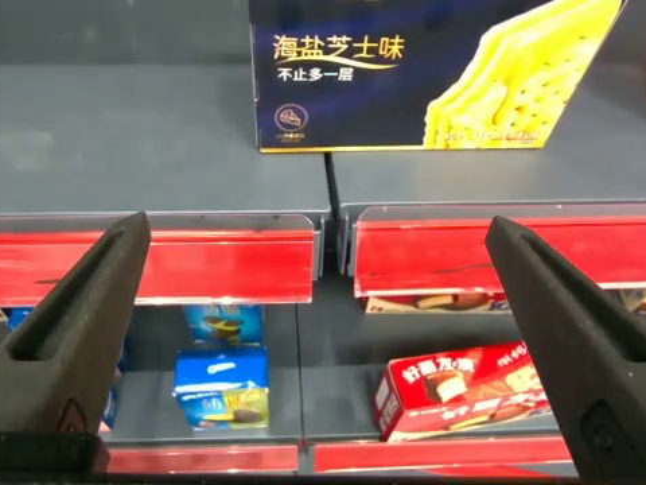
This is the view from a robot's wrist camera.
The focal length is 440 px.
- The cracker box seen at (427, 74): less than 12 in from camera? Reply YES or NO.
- YES.
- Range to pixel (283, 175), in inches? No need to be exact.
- 9 in.
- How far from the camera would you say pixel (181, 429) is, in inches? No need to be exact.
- 21 in.
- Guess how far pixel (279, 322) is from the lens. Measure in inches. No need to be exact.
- 25 in.
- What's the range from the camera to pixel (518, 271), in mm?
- 110 mm.
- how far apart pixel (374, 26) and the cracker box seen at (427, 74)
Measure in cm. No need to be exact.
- 4 cm.
